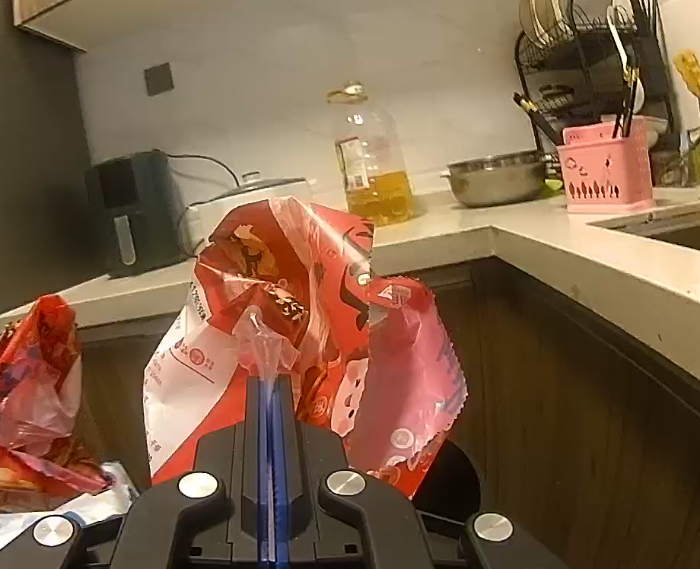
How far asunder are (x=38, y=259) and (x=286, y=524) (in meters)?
1.150

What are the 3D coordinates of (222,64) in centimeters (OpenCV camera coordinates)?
(-35.0, -64.2, 122.1)

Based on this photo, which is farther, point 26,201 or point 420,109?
point 420,109

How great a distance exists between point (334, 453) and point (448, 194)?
4.108 ft

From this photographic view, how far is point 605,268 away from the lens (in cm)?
34.9

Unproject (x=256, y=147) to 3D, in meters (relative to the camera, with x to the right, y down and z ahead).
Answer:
(-0.254, -0.384, 1.261)

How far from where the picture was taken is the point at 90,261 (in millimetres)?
1187

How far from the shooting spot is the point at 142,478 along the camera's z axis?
33.37 inches

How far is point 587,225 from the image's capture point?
0.565 metres

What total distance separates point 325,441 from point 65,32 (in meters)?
1.421

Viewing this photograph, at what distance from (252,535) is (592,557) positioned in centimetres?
56.5

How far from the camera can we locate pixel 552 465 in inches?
24.16

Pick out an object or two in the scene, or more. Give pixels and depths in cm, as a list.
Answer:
- red-and-white snack bag [316, 329]: 15.5 cm
- counter [612, 268]: 33.6 cm

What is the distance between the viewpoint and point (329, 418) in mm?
143

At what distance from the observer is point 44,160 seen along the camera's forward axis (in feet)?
3.331

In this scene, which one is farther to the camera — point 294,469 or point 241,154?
point 241,154

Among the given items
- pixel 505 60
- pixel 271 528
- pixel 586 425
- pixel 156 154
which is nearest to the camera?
pixel 271 528

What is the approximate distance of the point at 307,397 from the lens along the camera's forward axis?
14.6 cm
